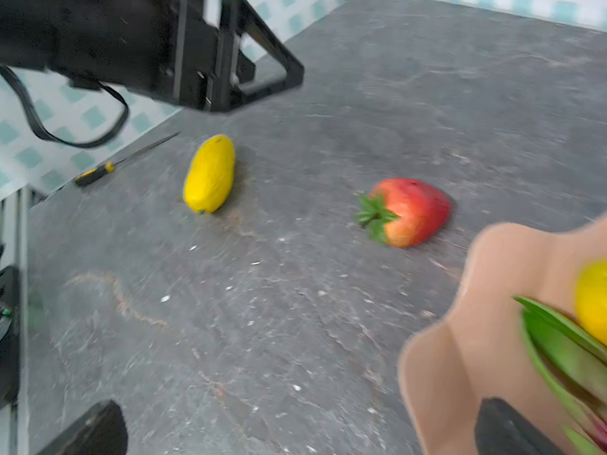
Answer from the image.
> Moving the strawberry at pixel (403, 213) only sideways to close the gap with the yellow oblong fruit at pixel (211, 175), does it go right or left?
Left.
> Would pushing the strawberry at pixel (403, 213) away from the yellow oblong fruit at pixel (211, 175) send it rightward in this image?
Yes.
> The fruit bowl at pixel (462, 363) should sit in the middle of the final image. Trimming is not allowed, only adding canvas: which side, left or right?
Right.
